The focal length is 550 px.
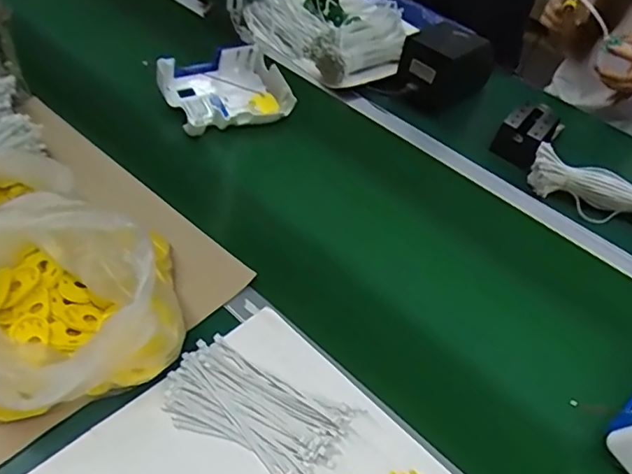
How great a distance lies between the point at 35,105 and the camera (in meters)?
0.788

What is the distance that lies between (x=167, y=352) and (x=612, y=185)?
68.5cm

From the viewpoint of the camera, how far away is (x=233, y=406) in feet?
1.720

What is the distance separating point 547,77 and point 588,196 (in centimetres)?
70.0

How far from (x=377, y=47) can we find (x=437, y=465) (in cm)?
76.0

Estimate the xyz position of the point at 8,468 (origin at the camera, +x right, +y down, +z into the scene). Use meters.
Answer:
(-0.263, 0.197, 0.469)

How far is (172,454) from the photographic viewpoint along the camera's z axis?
1.620 ft

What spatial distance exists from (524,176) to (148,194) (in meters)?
0.672

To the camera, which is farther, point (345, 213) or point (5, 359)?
point (345, 213)

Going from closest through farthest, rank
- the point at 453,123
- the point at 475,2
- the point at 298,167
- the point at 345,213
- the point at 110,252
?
the point at 110,252 → the point at 453,123 → the point at 298,167 → the point at 345,213 → the point at 475,2

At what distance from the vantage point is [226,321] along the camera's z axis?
1.980 ft

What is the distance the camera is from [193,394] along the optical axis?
1.727ft

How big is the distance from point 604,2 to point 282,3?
0.677 meters

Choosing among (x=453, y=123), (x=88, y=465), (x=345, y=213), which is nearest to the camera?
(x=88, y=465)

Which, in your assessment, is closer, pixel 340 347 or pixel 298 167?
pixel 298 167

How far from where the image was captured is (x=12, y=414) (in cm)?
47.6

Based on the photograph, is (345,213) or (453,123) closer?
(453,123)

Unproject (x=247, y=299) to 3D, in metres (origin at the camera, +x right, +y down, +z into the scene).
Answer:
(-0.078, 0.071, 0.629)

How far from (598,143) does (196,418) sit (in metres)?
1.106

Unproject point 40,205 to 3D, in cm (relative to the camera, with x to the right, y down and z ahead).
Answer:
(-24.9, -2.9, 50.2)

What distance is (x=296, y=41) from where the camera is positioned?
1.106 meters

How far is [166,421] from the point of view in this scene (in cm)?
50.8

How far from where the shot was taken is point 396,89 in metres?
0.993
